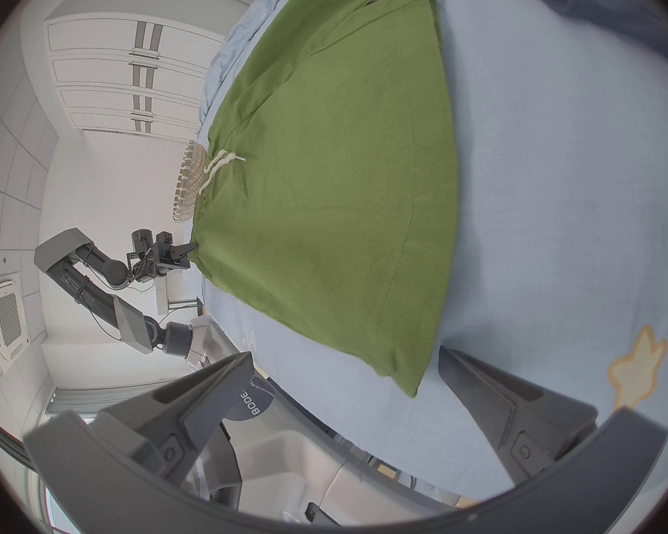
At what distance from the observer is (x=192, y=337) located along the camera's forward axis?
16.54 inches

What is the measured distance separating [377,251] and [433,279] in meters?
0.04

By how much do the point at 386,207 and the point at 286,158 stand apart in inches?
4.44

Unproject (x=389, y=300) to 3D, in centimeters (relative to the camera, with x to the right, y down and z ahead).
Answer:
(2.8, 1.7, 9.9)

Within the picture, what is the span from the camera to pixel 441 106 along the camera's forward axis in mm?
77

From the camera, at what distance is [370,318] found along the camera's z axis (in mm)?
103

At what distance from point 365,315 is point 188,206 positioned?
0.61 metres

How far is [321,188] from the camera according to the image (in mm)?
139

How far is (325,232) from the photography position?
13.7cm

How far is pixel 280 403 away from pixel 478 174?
29.7 cm

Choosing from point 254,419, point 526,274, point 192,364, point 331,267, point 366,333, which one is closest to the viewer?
point 526,274

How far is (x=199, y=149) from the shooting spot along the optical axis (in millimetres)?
468

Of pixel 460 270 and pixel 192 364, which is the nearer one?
pixel 460 270

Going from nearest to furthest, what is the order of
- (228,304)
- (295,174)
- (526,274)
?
(526,274)
(295,174)
(228,304)

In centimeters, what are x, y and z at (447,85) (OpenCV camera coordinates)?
(5.9, -9.4, 7.1)

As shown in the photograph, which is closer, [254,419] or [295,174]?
[295,174]

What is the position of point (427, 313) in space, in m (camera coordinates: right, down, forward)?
(0.044, 0.022, 0.088)

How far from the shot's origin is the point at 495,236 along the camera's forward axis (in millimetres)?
67

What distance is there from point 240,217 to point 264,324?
13.0cm

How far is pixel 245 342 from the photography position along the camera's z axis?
0.877 feet

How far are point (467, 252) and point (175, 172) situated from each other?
3.26 metres

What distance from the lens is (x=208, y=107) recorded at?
2.570 ft

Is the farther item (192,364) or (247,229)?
(192,364)
